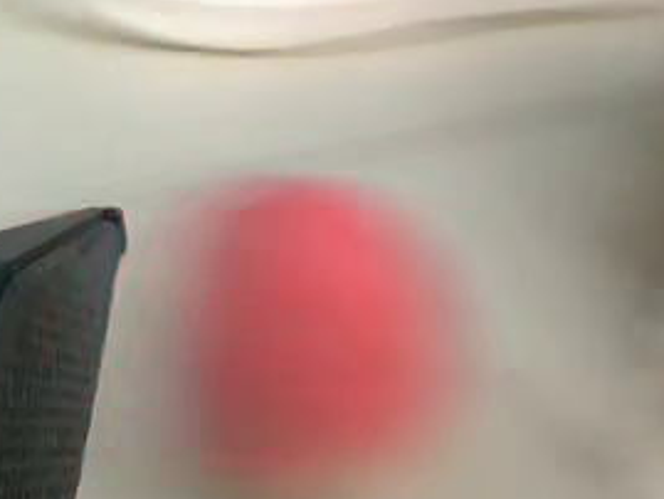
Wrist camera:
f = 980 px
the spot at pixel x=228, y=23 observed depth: 0.34 metres
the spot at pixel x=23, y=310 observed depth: 0.08 metres
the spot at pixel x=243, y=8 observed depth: 0.33 metres
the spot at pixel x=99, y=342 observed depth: 0.10 metres
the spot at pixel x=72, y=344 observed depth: 0.09 metres
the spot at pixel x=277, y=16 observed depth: 0.33 metres
